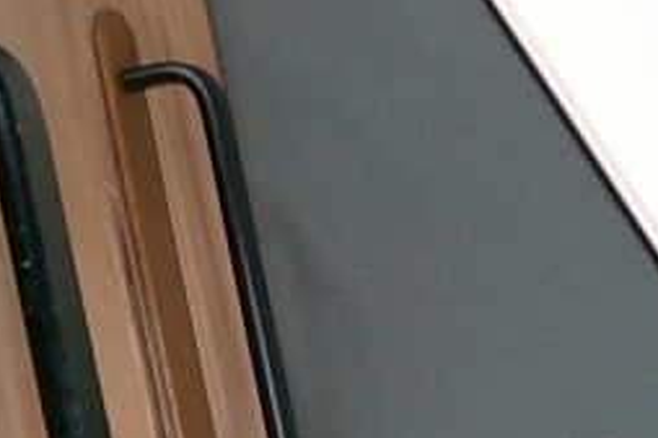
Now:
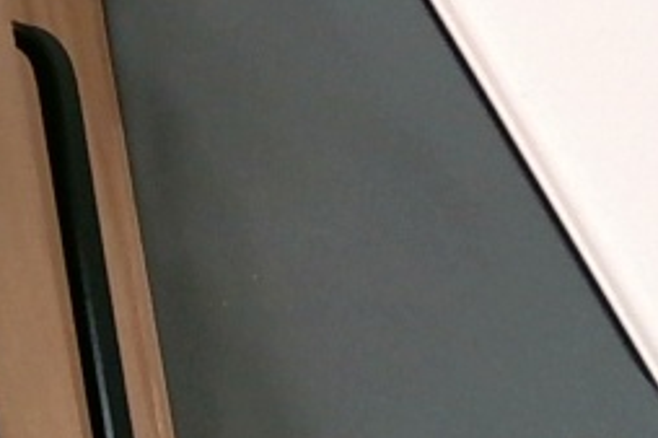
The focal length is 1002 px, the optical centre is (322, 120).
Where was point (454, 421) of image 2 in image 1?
[542, 391]
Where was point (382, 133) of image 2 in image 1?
[467, 140]
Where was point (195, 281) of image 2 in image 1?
[306, 277]
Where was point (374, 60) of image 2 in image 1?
[457, 77]
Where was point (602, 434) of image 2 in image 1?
out of view
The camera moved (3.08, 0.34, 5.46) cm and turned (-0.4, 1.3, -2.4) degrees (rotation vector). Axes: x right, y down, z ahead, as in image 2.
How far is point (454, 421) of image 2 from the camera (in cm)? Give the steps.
Same point in image 1: (542, 391)
Lens distortion: small
Without the rotation = (542, 391) rotated by (0.4, -1.3, 2.4) degrees = (507, 391)
Shift in x = 507 - 454 = 53 px
Pixels from centre = 507 - 322 = 185 px
Depth = (focal length × move right - pixels from centre × move ahead) / shift = (1002 × 3.08 - 185 × 5.46) / 53 = (3086.16 - 1010.1) / 53 = 2076.06 / 53 = 39.2 cm
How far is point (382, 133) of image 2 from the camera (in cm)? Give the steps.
Same point in image 1: (467, 140)
Lens distortion: small
Without the rotation = (467, 140) rotated by (0.4, -1.3, 2.4) degrees = (443, 139)
Shift in x = 443 - 382 = 61 px
Pixels from centre = 443 - 322 = 121 px
Depth = (focal length × move right - pixels from centre × move ahead) / shift = (1002 × 3.08 - 121 × 5.46) / 61 = (3086.16 - 660.66) / 61 = 2425.5 / 61 = 39.8 cm
